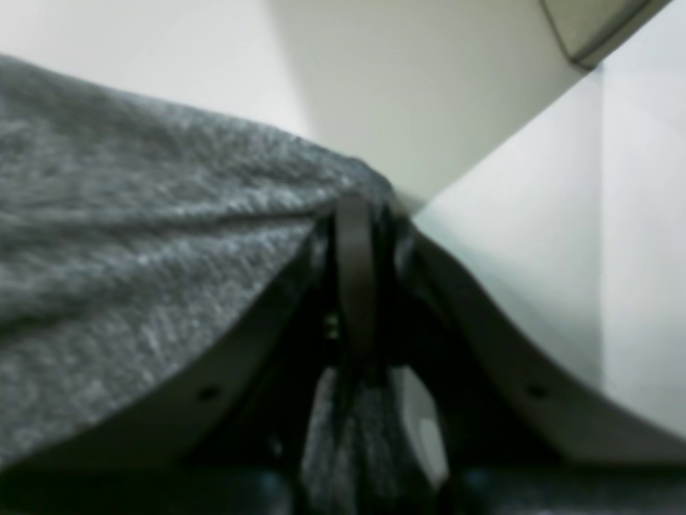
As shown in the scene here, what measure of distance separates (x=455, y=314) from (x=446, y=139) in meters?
0.137

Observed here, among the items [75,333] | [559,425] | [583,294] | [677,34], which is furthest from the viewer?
[677,34]

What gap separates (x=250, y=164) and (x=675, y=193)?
236mm

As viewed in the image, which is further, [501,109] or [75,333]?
[501,109]

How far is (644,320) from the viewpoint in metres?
0.182

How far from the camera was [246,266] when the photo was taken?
0.121m

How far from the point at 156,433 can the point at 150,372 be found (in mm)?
71

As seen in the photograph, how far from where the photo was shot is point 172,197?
124 mm

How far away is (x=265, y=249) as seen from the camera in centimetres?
12.2

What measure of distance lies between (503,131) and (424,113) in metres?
0.044

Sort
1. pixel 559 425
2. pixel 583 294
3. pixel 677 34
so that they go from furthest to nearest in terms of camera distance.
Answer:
pixel 677 34, pixel 583 294, pixel 559 425

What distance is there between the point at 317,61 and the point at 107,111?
9.4 centimetres

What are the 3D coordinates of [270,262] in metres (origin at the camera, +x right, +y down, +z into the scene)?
(-0.022, 0.002, 0.121)

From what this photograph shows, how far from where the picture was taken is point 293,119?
17.3 centimetres

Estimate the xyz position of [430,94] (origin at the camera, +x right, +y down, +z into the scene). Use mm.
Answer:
(44, -81, 192)

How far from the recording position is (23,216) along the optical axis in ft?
0.396

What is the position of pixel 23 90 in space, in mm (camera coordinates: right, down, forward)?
(-98, -51, 128)

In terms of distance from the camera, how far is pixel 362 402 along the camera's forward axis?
104mm

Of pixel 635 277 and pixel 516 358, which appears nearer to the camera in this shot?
pixel 516 358

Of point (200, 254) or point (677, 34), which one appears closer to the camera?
point (200, 254)

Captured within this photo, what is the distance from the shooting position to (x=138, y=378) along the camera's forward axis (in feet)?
0.375

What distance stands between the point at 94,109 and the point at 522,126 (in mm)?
187

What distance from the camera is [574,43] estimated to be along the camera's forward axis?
0.670ft
